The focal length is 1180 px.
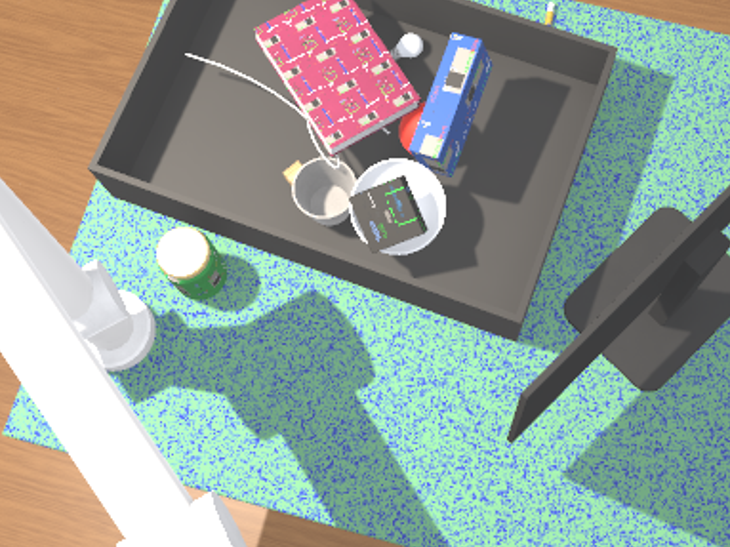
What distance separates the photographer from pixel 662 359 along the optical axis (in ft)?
5.099

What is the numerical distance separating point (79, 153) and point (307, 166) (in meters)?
1.271

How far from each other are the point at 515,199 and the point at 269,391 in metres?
0.425

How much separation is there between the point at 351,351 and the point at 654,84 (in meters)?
0.575

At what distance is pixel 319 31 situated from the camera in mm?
1592

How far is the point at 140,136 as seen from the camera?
167.1cm

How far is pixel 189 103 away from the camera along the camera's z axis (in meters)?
1.706

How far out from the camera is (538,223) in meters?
1.621

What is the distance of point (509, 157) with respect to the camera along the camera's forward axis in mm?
1648

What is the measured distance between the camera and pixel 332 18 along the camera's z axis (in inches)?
62.89

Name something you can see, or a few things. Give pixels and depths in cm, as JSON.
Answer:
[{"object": "box", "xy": [452, 105], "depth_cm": 148.8}, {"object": "book", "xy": [336, 69], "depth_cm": 157.7}, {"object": "jar", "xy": [191, 263], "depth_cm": 152.1}, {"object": "cup", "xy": [324, 191], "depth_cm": 165.2}]

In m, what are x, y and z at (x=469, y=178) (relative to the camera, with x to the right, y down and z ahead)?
(0.146, -0.133, 1.645)

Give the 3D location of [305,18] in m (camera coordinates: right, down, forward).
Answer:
(-0.081, -0.348, 1.597)

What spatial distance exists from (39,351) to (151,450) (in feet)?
0.406

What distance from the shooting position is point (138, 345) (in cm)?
158.9
